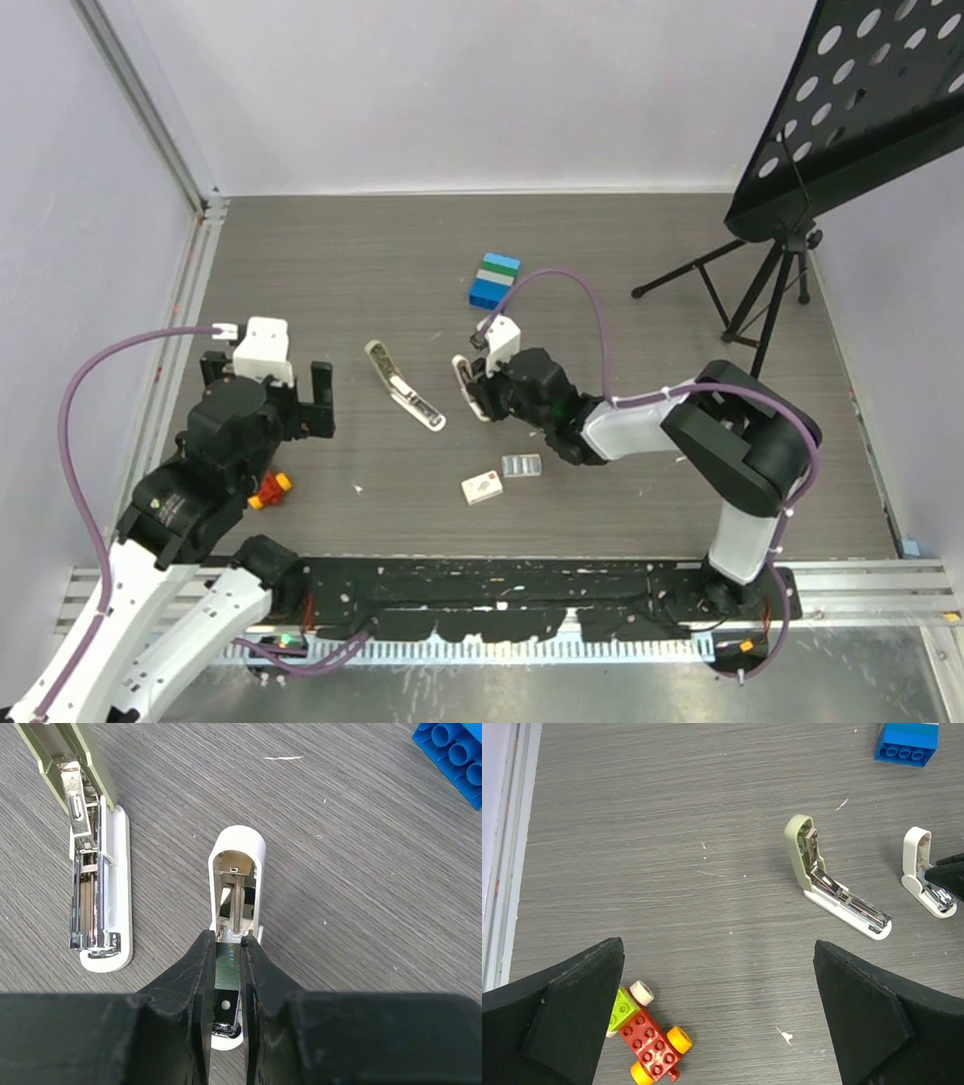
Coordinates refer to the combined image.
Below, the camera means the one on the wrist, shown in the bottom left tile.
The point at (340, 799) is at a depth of 20.8 centimeters.
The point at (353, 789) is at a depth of 20.9 centimeters.
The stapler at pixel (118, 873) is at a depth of 19.3 centimeters.
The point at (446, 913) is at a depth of 18.4 centimeters.
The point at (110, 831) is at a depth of 18.8 centimeters.
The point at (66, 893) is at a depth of 20.4 centimeters.
